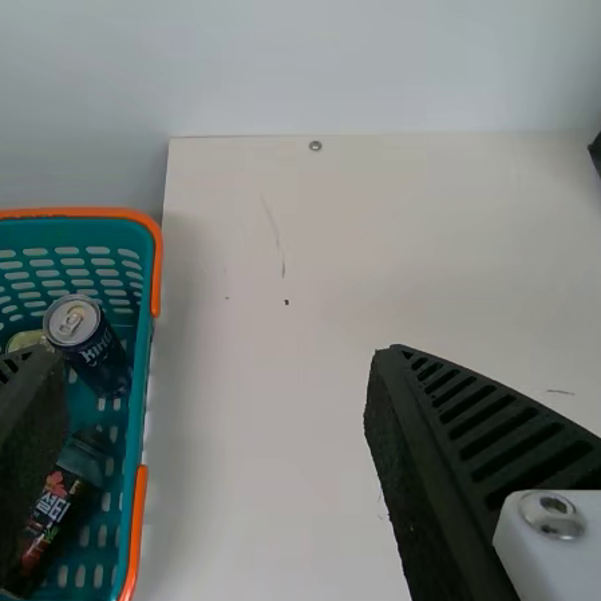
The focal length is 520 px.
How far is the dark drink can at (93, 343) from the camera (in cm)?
50.1
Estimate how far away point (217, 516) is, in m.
0.418
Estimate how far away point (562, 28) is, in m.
0.502
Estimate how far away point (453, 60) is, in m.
0.531
